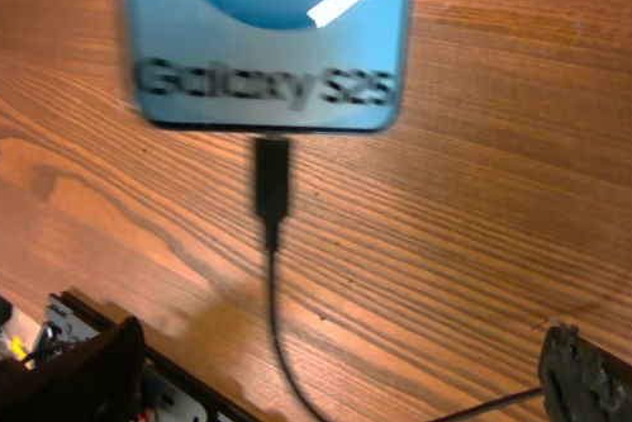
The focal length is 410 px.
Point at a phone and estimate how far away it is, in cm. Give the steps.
Pixel: (266, 43)
Opposite edges: (129, 50), (404, 50)
Size in the image = 404 − 129 = 275 px
Physical size ≈ 6.3 cm
Distance = focal length × physical size ÷ size in the image = 410 × 6.3 ÷ 275 = 9.4 cm
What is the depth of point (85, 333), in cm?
40.7
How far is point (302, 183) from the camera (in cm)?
33.8
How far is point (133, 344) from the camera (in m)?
0.091
